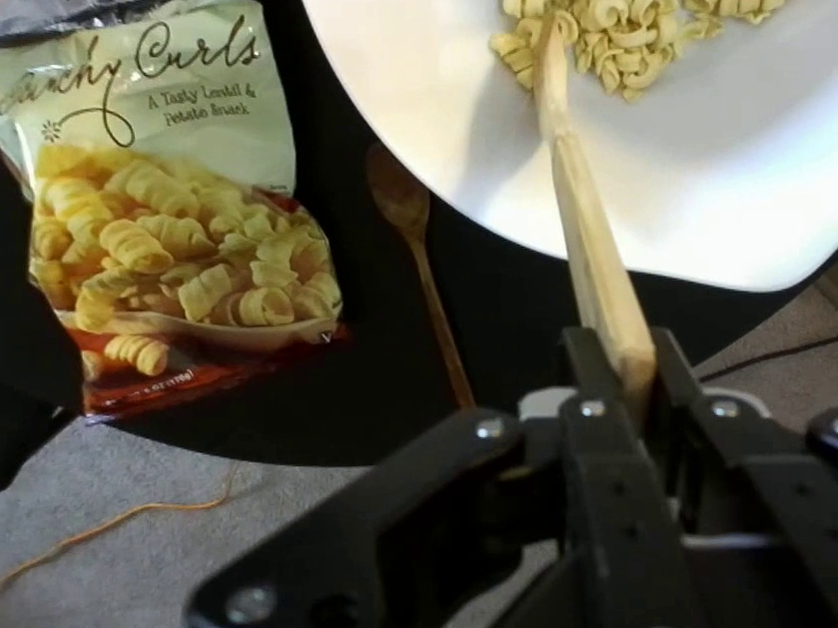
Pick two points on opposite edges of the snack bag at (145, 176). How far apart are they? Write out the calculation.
Actual span ≈ 16.6 cm
Opposite edges: (32, 217), (289, 126)
Apparent span = sqrt((289 - 32)^2 + (217 - 126)^2) = 273 px
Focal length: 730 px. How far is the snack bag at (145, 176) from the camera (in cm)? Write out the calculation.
Depth = focal length * actual span / apparent span = 730 * 16.6 / 273 = 44.4 cm
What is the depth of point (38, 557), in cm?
188.2
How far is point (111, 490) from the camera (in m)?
1.751
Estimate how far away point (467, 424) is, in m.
0.120
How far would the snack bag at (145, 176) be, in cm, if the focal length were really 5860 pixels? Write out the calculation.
Depth = focal length * actual span / apparent span = 5860 * 16.6 / 273 = 356.3 cm
